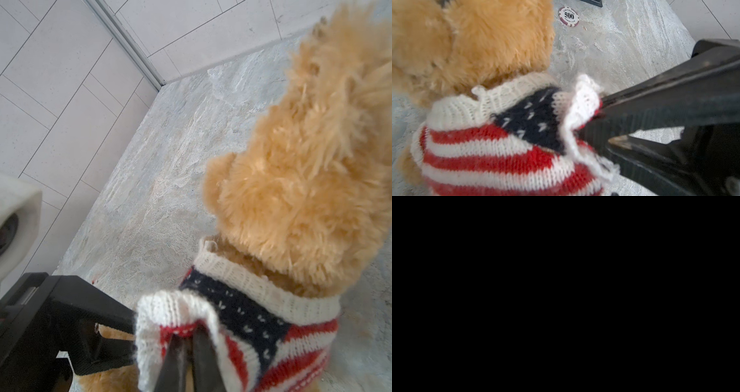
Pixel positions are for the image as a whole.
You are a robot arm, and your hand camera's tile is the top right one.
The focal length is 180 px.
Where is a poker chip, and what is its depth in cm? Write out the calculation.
Position in the image: (569, 16)
Edge pixels: (560, 9), (576, 25)
Size in the image = √((576 − 560)² + (25 − 9)²) = 23 px
True size ≈ 4.1 cm
Distance from the camera = focal length × true size ÷ size in the image = 180 × 4.1 ÷ 23 = 32.1 cm
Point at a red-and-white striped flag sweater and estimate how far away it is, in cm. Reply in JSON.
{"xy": [491, 151], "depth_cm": 8.6}
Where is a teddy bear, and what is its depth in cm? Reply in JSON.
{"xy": [462, 11], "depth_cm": 8.9}
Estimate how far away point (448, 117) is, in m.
0.09
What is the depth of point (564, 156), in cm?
7.8
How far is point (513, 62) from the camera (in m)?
0.10
